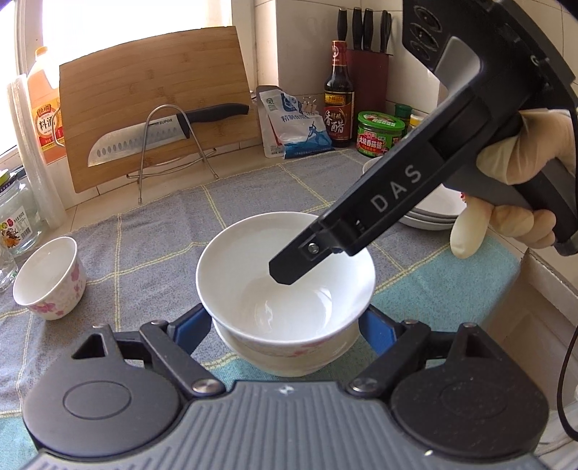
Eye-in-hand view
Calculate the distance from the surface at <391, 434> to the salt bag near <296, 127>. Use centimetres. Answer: About 55.6 cm, straight-line.
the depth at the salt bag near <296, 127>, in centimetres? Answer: I'd estimate 52.8 cm.
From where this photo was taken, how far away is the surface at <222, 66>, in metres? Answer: Approximately 0.429 m.
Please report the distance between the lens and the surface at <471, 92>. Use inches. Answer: Close to 2.6 in.
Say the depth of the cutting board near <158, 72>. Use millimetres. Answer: 372 mm or so.
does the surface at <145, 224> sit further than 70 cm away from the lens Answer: nope
